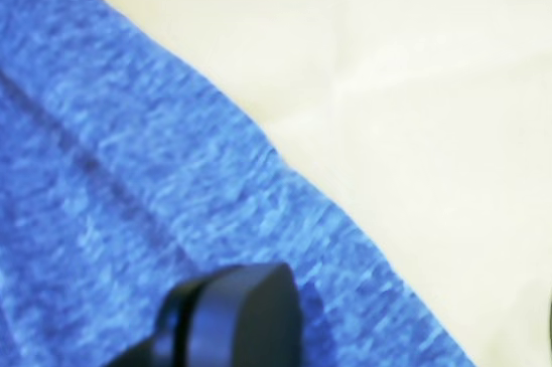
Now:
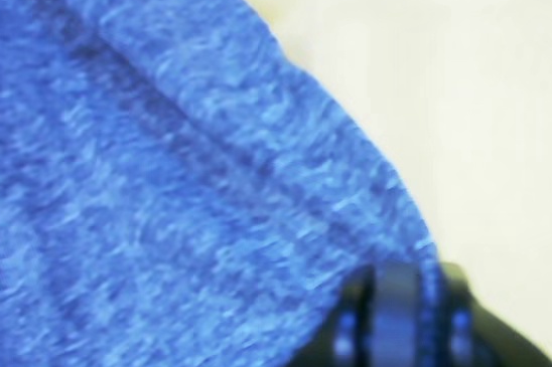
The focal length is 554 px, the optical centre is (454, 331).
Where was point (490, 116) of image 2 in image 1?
[498, 199]
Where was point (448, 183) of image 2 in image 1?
[468, 267]
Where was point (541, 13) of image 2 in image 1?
[533, 98]
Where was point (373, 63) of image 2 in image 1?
[380, 162]
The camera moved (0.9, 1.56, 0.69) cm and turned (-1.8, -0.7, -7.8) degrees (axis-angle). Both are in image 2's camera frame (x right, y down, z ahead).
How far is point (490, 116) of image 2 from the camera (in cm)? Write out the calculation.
Match in image 1: (498, 199)
Lens distortion: small
Without the rotation = (498, 199) rotated by (1.8, 0.7, 7.8) degrees = (524, 188)
Parallax in y = 188 − 116 = 72 px
Pixels from centre = 188 − 331 = -143 px
Depth = (focal length × move down − pixels from centre × move ahead) / parallax = (554 × 1.56 − (-143) × 0.69) / 72 = (864.24 − (-98.67)) / 72 = 962.91 / 72 = 13.4 cm
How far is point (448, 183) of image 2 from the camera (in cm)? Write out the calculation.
Match in image 1: (468, 267)
Lens distortion: small
Without the rotation = (468, 267) rotated by (1.8, 0.7, 7.8) degrees = (485, 252)
Parallax in y = 252 − 183 = 69 px
Pixels from centre = 252 − 331 = -79 px
Depth = (focal length × move down − pixels from centre × move ahead) / parallax = (554 × 1.56 − (-79) × 0.69) / 69 = (864.24 − (-54.51)) / 69 = 918.75 / 69 = 13.3 cm
